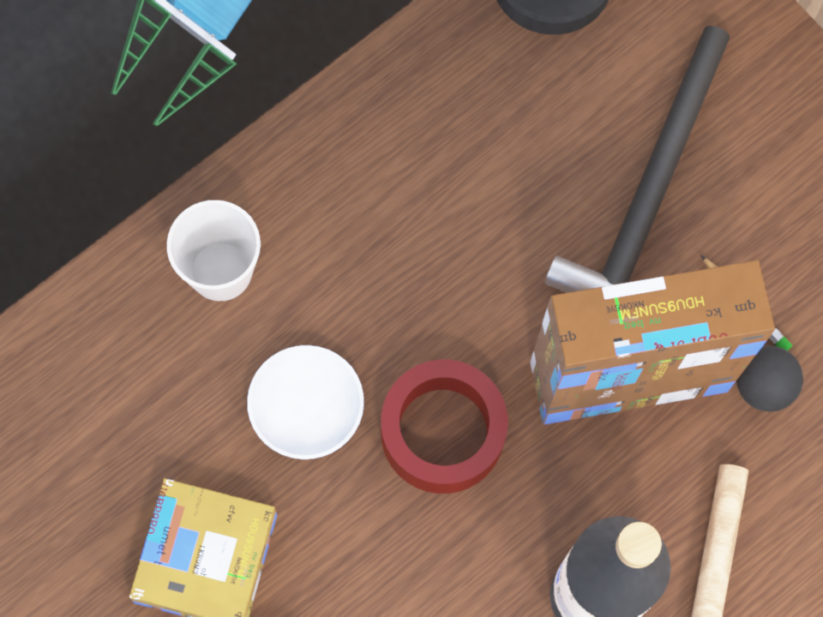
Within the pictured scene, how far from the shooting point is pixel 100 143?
2.081m

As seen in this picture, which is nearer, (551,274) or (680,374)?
(680,374)

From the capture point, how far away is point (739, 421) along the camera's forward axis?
172.5 cm

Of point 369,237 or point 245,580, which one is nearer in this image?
point 245,580

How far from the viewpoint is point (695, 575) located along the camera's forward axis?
5.542ft

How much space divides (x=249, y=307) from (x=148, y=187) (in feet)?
1.908

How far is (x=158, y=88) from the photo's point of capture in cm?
206.8

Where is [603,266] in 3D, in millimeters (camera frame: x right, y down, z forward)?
(170, -38, 1760)

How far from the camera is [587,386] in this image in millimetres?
1601

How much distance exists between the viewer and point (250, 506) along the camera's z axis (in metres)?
1.654

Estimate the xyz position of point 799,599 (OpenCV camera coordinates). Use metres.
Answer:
(0.329, 0.247, 1.685)

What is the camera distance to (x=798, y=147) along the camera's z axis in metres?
1.792

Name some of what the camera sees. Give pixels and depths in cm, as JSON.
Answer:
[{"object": "bowl", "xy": [305, 402], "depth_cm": 171.9}, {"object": "hammer", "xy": [652, 174], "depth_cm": 175.7}]

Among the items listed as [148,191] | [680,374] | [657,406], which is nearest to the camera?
[680,374]

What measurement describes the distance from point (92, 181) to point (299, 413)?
0.550 meters

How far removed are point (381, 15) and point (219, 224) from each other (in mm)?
712

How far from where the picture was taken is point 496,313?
5.731 ft

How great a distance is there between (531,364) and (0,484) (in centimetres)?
46.8
